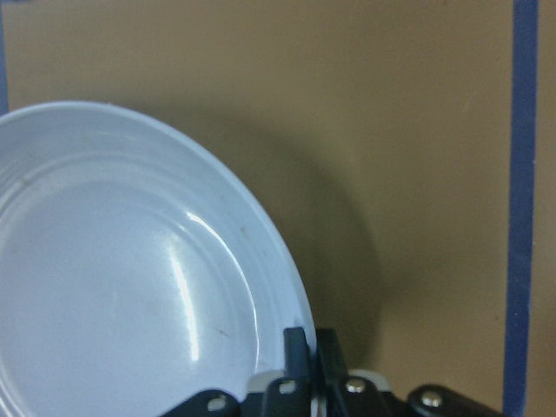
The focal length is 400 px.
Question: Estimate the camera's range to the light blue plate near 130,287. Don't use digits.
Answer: eighteen centimetres

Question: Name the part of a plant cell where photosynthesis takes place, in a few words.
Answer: The chloroplasts

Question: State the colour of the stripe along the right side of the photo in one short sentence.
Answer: The stripe is dark blue.

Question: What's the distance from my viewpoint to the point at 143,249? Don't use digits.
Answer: eighteen centimetres

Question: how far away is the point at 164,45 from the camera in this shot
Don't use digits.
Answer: eighteen centimetres

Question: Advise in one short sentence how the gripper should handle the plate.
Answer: Grip it firmly by the rim and keep it level while lifting.

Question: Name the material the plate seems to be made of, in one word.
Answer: Plastic

